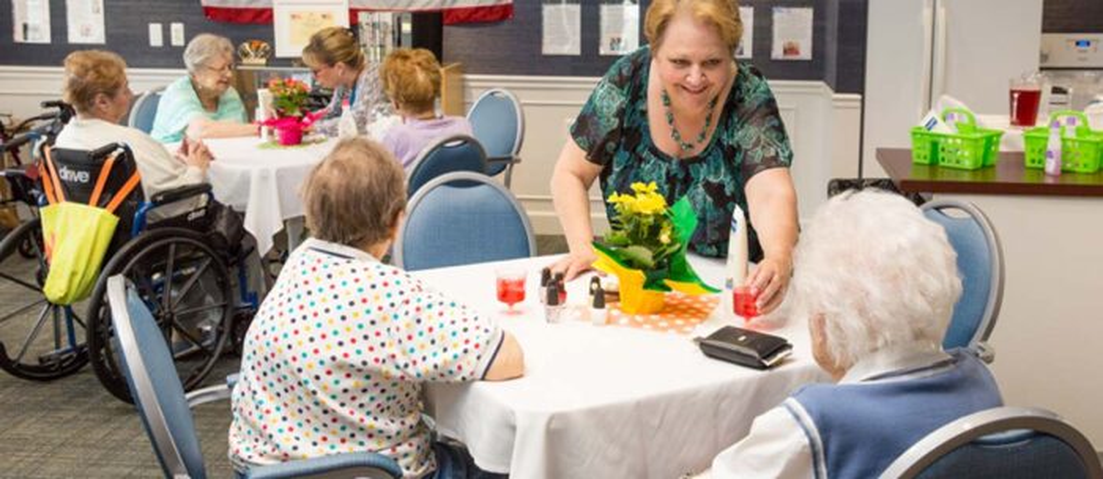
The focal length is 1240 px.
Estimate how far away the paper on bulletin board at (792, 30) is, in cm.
643.8
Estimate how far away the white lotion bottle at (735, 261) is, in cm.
260.2
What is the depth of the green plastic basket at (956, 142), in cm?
377.0
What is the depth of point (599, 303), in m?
2.465
